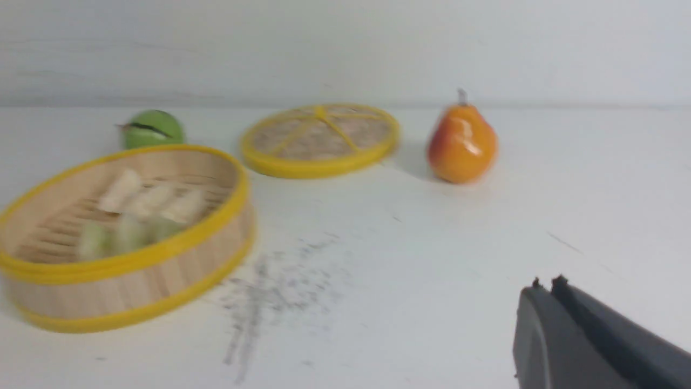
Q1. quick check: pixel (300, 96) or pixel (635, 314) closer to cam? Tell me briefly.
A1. Looks like pixel (635, 314).

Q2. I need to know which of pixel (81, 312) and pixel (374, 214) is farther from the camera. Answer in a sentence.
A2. Pixel (374, 214), it's more distant.

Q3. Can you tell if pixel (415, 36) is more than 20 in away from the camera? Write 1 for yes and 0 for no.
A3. 1

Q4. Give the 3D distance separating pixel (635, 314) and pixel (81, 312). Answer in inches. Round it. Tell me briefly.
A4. Close to 17 in.

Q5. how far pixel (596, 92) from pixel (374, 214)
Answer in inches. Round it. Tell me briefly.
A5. About 17 in.

